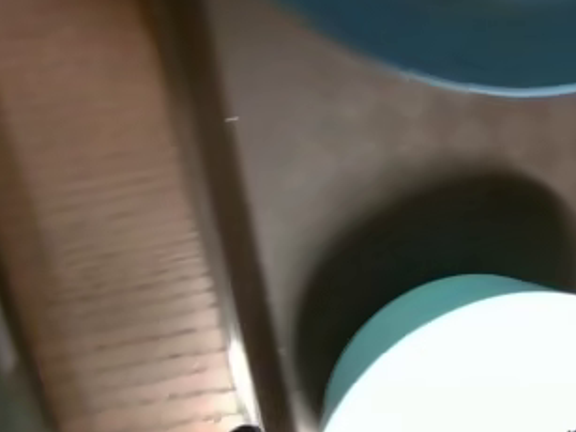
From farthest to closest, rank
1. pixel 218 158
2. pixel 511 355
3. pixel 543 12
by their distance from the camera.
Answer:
pixel 511 355 → pixel 218 158 → pixel 543 12

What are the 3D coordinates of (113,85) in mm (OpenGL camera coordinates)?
(-47, 36, -184)

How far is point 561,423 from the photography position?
0.706 ft

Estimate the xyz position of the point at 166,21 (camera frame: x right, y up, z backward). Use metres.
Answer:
(-0.032, 0.053, -0.180)

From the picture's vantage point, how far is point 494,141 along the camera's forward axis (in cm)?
19.7

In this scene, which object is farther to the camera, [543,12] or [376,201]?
[376,201]

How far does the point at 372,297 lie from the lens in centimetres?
20.8

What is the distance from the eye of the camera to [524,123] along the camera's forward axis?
196 millimetres

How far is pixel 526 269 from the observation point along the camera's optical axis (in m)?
0.210

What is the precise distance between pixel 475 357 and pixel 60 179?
0.480 ft

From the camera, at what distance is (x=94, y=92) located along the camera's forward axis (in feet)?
0.604

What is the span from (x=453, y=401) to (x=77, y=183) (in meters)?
0.145

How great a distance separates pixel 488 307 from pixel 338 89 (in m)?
0.080

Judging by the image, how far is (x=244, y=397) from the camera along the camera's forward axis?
0.214 metres

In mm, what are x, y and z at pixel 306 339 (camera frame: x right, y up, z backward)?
(7, -42, -209)

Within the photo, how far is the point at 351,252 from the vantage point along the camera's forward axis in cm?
20.2

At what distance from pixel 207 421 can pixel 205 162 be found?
0.089m

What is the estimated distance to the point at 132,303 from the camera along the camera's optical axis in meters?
0.201

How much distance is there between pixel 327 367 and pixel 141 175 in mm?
88

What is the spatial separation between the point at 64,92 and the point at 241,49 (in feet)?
0.161

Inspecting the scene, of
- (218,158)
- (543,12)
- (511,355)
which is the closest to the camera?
(543,12)
